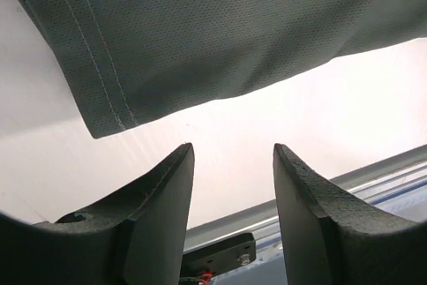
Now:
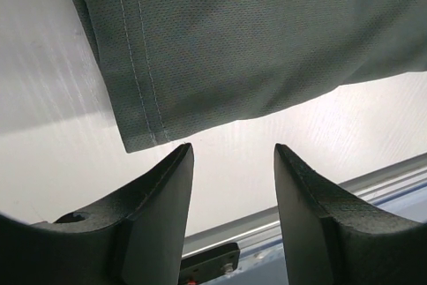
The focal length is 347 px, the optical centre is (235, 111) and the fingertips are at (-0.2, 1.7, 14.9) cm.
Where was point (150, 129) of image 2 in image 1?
[114, 112]
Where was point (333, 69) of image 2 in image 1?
[322, 37]
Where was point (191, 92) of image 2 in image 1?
[157, 70]
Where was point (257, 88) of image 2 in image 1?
[234, 63]
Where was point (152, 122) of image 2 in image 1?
[115, 104]
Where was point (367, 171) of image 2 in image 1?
[392, 154]
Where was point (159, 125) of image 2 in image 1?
[124, 107]
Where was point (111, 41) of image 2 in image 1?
[53, 16]
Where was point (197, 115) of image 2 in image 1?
[166, 95]
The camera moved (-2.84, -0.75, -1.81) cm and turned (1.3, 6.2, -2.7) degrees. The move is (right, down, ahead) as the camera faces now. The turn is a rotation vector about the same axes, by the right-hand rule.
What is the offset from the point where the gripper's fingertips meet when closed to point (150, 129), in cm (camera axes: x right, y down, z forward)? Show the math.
Same point in image 1: (114, 112)
Lens distortion: small
Corrected for the turn = (114, 112) rotated by (-1.3, -6.2, 2.7) degrees = (70, 113)
Parallax in x = 70 − 150 = -80 px
Pixels from centre = 70 − 235 = -165 px
Depth = (focal length × move right − pixels from centre × move ahead) ÷ parallax = (347 × (-2.84) − (-165) × (-1.81)) ÷ (-80) = (-985.48 − 298.65) ÷ (-80) = -1284.13 ÷ (-80) = 16.1 cm
Right of the camera = (x − centre x) × depth ÷ focal length = (150 − 235) × 16.1 ÷ 347 = -3.9 cm
Down from the camera = (y − centre y) × depth ÷ focal length = (129 − 111) × 16.1 ÷ 347 = 0.8 cm
Offset = (right, down, depth) − fingertips = (-3.9, 0.8, 16.1) − (-0.2, 1.7, 14.9) = (-3.7, -0.9, 1.2) cm
Between the fingers? maybe
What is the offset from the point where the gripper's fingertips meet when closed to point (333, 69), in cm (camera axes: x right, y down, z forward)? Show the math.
Same point in image 1: (322, 37)
Lens distortion: small
Corrected for the turn = (322, 37) rotated by (-1.3, -6.2, 2.7) degrees = (286, 50)
Parallax in x = 286 − 333 = -47 px
Pixels from centre = 286 − 235 = 51 px
Depth = (focal length × move right − pixels from centre × move ahead) ÷ parallax = (347 × (-2.84) − 51 × (-1.81)) ÷ (-47) = (-985.48 − (-92.31)) ÷ (-47) = -893.17 ÷ (-47) = 19.0 cm
Right of the camera = (x − centre x) × depth ÷ focal length = (333 − 235) × 19.0 ÷ 347 = 5.4 cm
Down from the camera = (y − centre y) × depth ÷ focal length = (69 − 111) × 19.0 ÷ 347 = -2.3 cm
Offset = (right, down, depth) − fingertips = (5.4, -2.3, 19.0) − (-0.2, 1.7, 14.9) = (5.6, -4.0, 4.1) cm
Between the fingers? no
